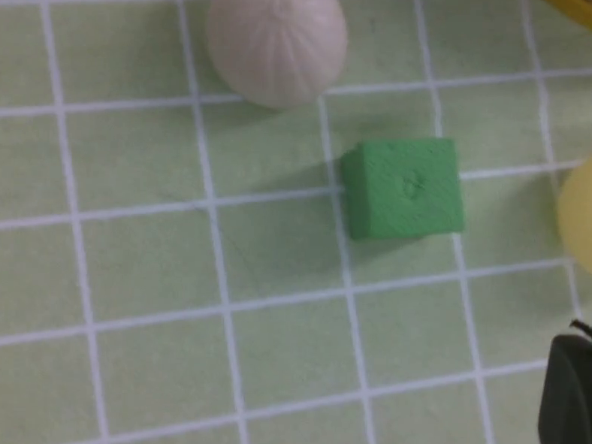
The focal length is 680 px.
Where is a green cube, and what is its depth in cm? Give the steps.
Position in the image: (401, 175)
Endpoints: (347, 194), (459, 181)
Size in pixels = sqrt((459 - 347)**2 + (194 - 181)**2) = 113 px
Actual size ~ 4.2 cm
Distance from the camera = focal length * actual size / size in pixels = 680 * 4.2 / 113 = 25.3 cm
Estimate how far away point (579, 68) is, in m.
0.30
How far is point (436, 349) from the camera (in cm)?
27.1
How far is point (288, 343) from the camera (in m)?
0.26
